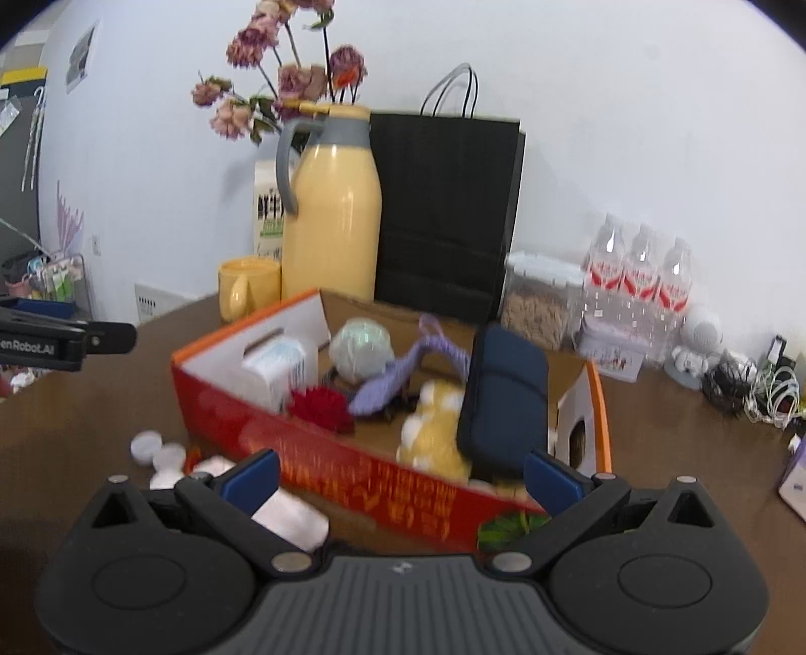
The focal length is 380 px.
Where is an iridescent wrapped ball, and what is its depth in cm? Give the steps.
Location: (363, 350)
Edges: (331, 362), (389, 335)
Apparent span = √((389 - 331)² + (362 - 335)²) = 64 px
Actual span ≈ 6.3 cm
Distance = focal length × actual span / apparent span = 380 × 6.3 / 64 = 37.4 cm
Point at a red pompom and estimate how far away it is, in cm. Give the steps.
Location: (320, 406)
Edges: (291, 394), (352, 416)
Apparent span = √((352 - 291)² + (416 - 394)²) = 65 px
Actual span ≈ 5.5 cm
Distance = focal length × actual span / apparent span = 380 × 5.5 / 65 = 32.2 cm
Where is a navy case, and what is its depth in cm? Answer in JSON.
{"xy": [504, 398], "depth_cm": 25.9}
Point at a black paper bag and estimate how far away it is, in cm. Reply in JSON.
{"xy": [444, 212], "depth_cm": 52.9}
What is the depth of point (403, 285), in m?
0.60
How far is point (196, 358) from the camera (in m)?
0.28
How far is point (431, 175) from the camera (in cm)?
51.5
